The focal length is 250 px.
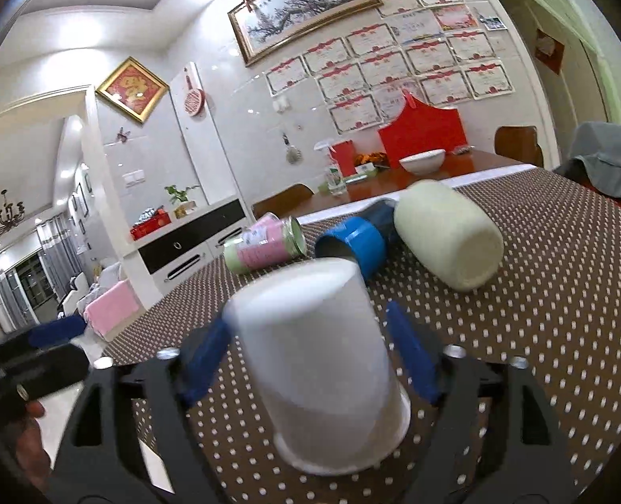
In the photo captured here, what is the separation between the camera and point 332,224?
20.33 inches

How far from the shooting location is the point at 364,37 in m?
0.941

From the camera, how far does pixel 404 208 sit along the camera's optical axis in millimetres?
219

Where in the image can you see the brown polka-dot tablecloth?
(549, 312)

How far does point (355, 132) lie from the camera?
124.2 cm

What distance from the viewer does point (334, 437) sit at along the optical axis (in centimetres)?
7.8

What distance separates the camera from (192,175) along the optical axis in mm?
1749

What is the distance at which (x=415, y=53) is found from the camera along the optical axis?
891 mm

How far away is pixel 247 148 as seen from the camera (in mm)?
1543

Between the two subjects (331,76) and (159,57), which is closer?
(331,76)

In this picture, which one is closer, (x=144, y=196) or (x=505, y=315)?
(x=505, y=315)

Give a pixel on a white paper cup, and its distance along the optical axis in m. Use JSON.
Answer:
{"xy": [318, 360], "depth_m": 0.079}

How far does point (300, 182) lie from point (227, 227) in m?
0.574

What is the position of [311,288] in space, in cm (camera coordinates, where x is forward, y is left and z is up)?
(8.9, -0.1, -1.3)

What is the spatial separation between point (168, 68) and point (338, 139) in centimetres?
171.3

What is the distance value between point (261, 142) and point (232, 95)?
439 millimetres

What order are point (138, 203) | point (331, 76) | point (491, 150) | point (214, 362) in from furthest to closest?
point (138, 203), point (331, 76), point (491, 150), point (214, 362)

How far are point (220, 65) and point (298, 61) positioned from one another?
636mm

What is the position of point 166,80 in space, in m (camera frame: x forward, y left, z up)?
(1.455, 1.258, 1.466)
